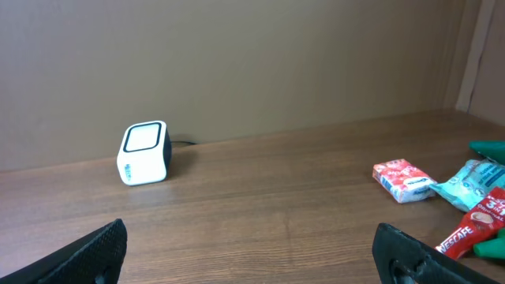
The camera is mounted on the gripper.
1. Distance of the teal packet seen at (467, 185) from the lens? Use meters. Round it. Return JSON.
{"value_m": 0.32}
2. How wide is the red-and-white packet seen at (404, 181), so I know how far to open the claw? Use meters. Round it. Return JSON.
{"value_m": 0.08}
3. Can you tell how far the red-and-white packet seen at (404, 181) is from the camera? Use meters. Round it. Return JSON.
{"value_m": 0.36}
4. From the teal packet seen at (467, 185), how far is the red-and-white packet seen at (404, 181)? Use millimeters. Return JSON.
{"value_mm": 70}
